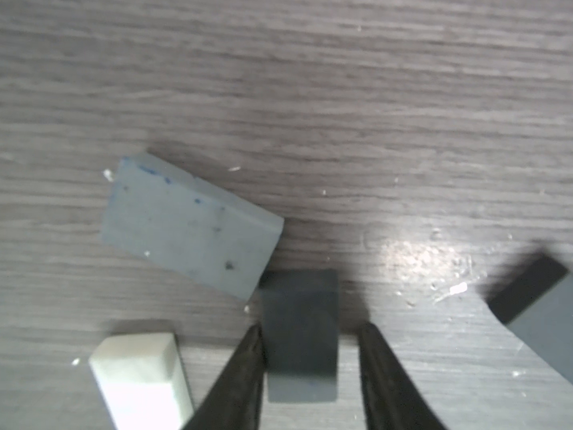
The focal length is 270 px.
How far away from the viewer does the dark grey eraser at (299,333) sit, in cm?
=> 7.9
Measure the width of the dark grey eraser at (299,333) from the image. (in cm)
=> 2.3
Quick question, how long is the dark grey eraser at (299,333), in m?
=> 0.041
